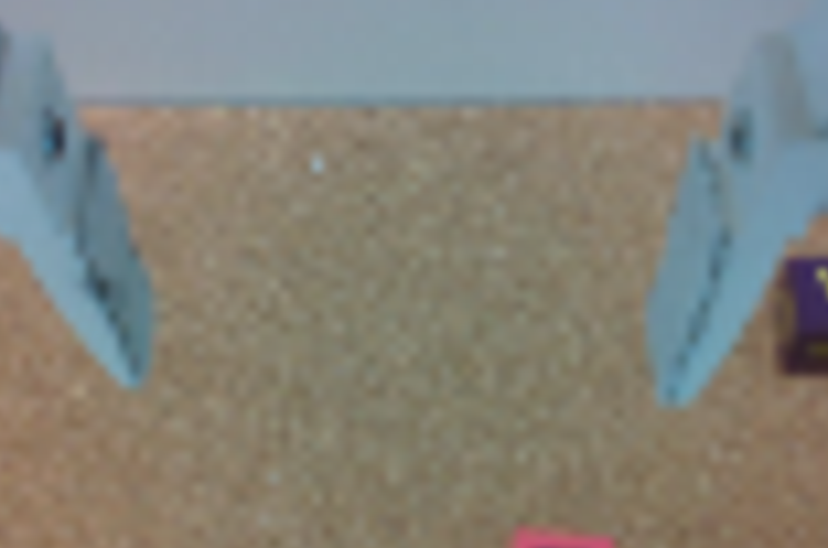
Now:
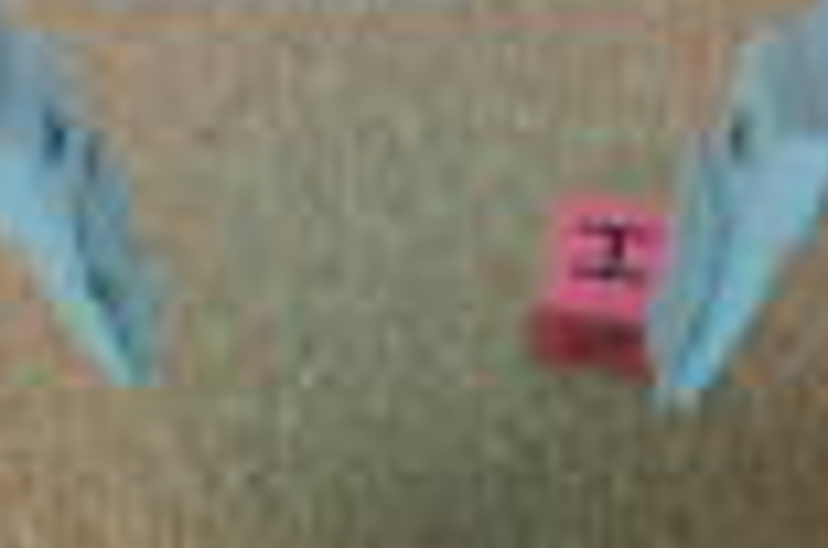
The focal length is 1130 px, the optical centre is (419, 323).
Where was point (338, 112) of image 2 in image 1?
[341, 463]
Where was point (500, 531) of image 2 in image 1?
out of view
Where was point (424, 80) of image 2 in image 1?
[405, 430]
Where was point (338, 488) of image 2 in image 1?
out of view
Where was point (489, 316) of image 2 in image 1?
out of view
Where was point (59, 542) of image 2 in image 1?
out of view
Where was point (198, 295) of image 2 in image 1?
out of view
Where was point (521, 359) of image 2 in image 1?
out of view
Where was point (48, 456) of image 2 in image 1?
out of view
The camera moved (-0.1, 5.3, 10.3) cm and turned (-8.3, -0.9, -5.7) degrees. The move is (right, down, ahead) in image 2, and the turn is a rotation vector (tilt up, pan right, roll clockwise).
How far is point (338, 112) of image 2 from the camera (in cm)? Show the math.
In image 1: (341, 463)
Lens distortion: small
With the camera's turn undone = (341, 463) rotated by (8.3, 0.9, 5.7) degrees = (354, 291)
Shift in y = 291 - 112 = 179 px
Pixels from centre = 291 - 323 = -32 px
Depth = (focal length * move down - pixels from centre * move ahead) / shift = (1130 * 5.3 - (-32) * 10.3) / 179 = (5989 - (-329.6)) / 179 = 6318.6 / 179 = 35.3 cm
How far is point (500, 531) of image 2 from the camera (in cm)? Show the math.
In image 1: out of view, so can't triangulate
Depth by eye ≈ 29.3 cm
